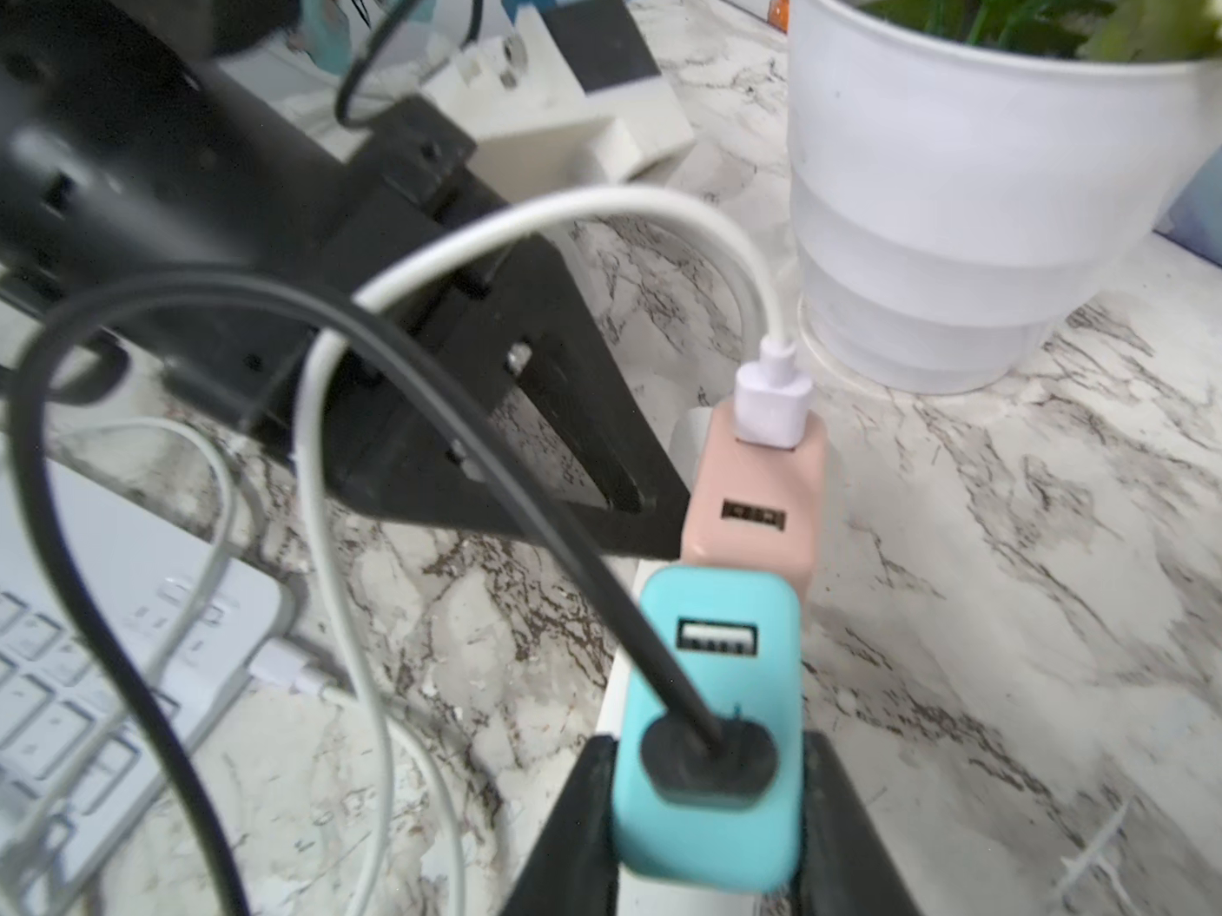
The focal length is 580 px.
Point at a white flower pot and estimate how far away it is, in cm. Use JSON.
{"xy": [961, 193], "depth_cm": 14.6}
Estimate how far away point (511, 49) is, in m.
0.153
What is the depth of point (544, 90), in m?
0.151
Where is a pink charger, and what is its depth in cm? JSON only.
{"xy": [790, 544], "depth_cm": 11.3}
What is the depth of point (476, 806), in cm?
14.9
